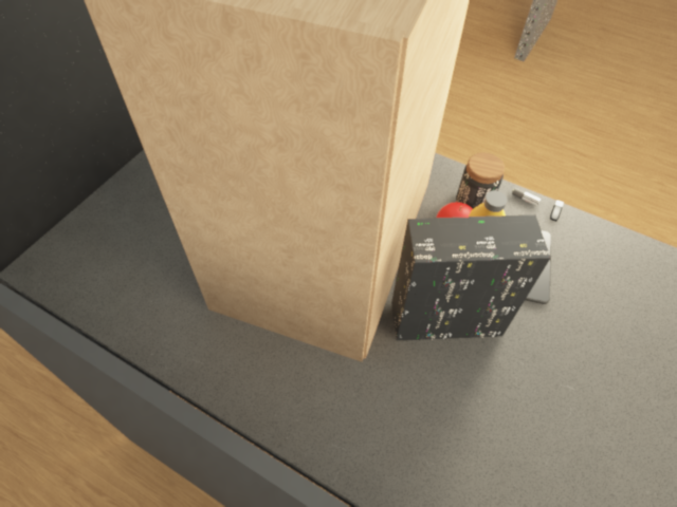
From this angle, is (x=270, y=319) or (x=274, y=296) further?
(x=270, y=319)

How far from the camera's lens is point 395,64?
0.35 meters

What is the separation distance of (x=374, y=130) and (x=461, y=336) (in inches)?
18.31

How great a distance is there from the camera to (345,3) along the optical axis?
0.36 m

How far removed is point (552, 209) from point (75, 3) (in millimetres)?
853

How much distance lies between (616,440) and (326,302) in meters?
0.44

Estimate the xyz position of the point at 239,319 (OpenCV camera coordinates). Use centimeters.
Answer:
(-15.3, 10.3, 79.5)

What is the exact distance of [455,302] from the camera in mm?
690

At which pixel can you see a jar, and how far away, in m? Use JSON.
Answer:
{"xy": [479, 179], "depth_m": 0.853}

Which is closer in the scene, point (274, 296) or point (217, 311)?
point (274, 296)

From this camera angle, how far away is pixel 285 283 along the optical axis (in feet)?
2.14

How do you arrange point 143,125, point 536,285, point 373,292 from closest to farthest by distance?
1. point 143,125
2. point 373,292
3. point 536,285

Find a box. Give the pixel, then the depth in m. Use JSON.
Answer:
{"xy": [465, 275], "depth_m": 0.635}

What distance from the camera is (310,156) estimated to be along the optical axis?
0.45 meters

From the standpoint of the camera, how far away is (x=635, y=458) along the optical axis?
68.4 centimetres

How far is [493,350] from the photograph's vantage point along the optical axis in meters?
0.77

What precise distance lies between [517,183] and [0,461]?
6.602ft

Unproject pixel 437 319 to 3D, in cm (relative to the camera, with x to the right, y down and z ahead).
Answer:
(14.1, 9.4, 72.8)

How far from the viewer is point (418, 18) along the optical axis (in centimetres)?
35.3
